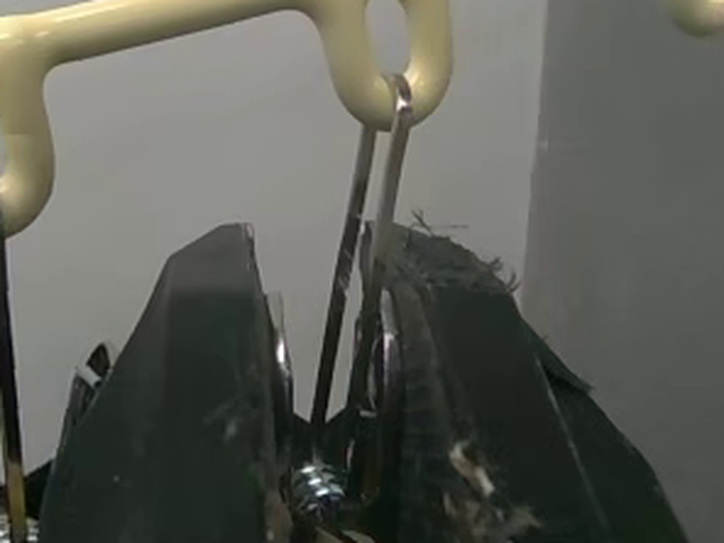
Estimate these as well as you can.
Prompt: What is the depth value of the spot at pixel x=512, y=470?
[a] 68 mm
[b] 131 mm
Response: a

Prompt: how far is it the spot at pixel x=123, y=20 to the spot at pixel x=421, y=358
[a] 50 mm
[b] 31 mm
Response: a

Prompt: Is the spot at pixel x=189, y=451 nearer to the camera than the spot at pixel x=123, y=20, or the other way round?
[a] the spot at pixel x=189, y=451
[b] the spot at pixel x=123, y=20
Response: a

